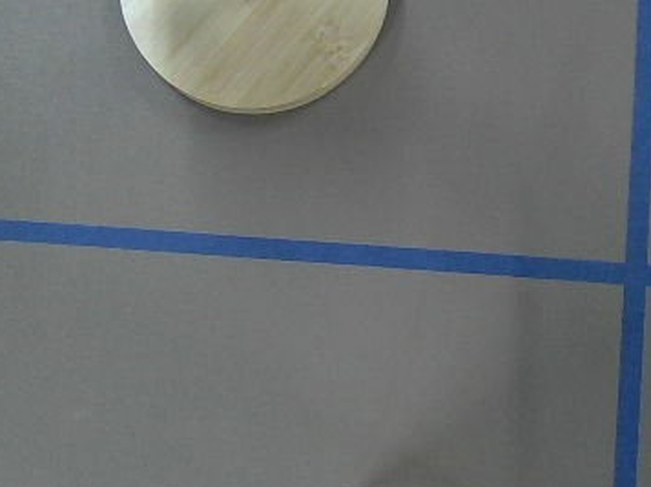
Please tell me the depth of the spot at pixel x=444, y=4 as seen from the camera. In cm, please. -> 41.4cm
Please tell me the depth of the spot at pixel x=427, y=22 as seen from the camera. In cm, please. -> 41.3cm
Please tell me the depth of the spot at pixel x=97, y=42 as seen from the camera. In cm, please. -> 42.7cm
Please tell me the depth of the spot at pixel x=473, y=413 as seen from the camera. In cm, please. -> 37.5cm
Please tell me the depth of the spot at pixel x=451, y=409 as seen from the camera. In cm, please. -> 37.6cm
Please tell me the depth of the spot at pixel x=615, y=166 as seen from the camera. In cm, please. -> 39.2cm
